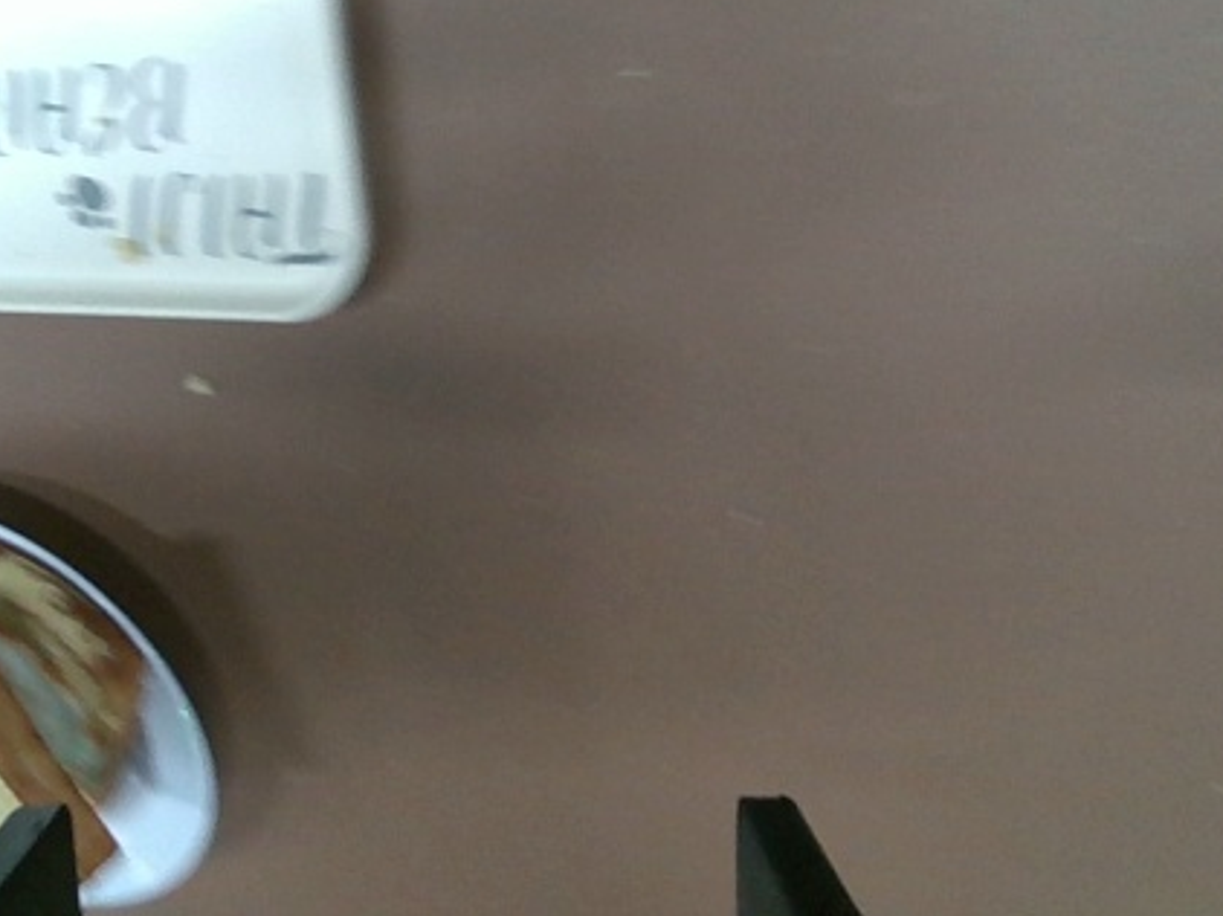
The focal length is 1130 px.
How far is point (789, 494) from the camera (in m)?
0.364
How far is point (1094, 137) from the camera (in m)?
0.293
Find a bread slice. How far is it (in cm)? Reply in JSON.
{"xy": [56, 644], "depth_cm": 42.0}
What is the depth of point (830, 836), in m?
0.420
